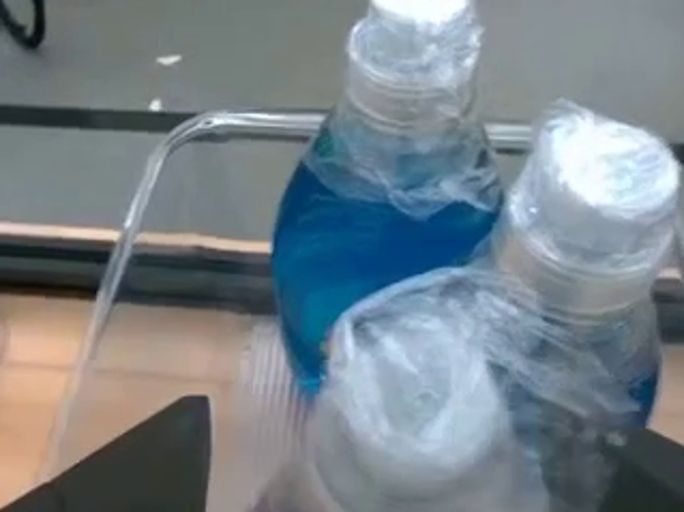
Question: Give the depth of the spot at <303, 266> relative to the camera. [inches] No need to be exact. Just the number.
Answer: 8

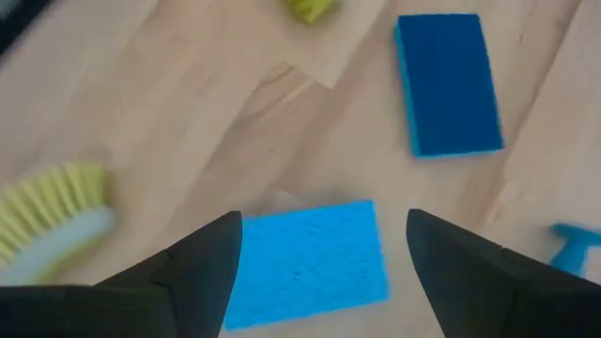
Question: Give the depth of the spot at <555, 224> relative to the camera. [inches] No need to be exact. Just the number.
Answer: 8

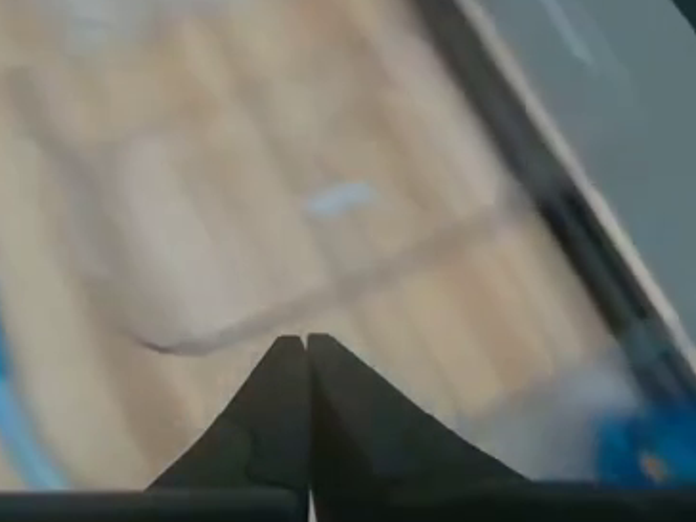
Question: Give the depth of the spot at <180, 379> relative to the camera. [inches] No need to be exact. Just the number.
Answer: 14

